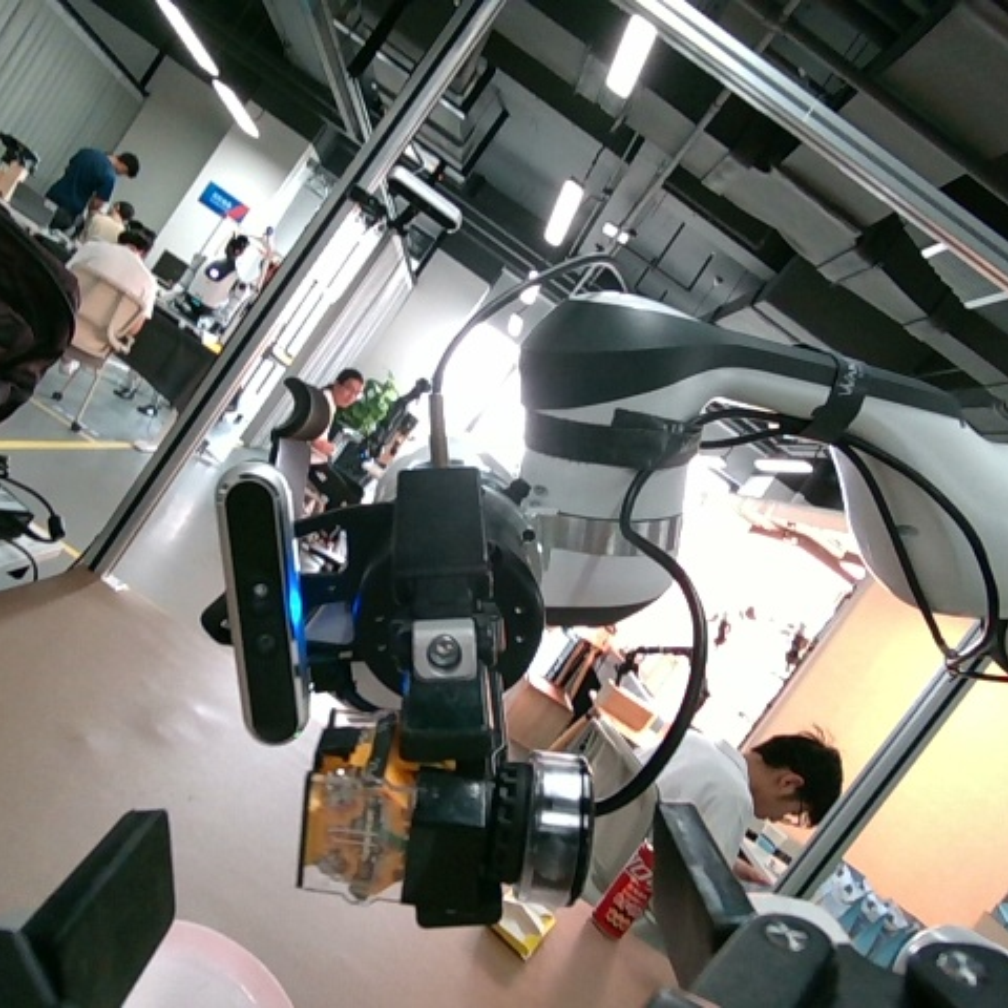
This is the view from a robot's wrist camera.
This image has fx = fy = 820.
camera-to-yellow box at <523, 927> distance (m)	1.089
